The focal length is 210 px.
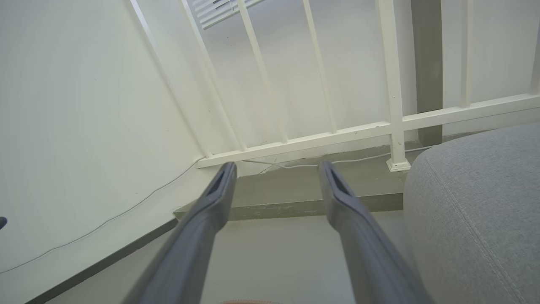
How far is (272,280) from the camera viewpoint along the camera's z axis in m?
0.59

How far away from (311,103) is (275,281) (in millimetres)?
699

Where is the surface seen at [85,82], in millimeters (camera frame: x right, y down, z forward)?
(-643, -241, 695)

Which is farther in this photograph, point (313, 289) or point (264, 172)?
point (264, 172)

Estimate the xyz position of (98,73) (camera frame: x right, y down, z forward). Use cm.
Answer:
(-60.7, -27.7, 71.1)

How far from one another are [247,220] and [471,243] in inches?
28.53

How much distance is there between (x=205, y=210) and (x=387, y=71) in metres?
0.69

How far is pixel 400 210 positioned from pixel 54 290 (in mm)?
1358

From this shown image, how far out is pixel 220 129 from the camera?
98.0 centimetres

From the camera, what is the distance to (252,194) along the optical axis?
88.0 cm

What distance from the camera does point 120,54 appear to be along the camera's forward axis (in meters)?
0.73

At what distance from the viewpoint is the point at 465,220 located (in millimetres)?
250

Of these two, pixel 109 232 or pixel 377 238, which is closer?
pixel 377 238

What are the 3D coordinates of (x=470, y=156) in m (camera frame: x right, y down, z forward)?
(0.312, 0.008, 0.313)

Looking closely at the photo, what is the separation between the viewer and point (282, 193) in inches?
32.45

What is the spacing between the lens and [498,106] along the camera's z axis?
1.815ft

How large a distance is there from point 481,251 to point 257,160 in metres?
0.88

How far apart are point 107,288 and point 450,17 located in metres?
1.53

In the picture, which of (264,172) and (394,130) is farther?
(264,172)

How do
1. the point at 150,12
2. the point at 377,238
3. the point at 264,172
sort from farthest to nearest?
the point at 264,172
the point at 150,12
the point at 377,238

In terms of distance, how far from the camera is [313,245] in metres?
0.65

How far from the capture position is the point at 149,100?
81.3 cm

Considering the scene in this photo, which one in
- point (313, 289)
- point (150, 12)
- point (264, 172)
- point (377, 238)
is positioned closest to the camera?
point (377, 238)
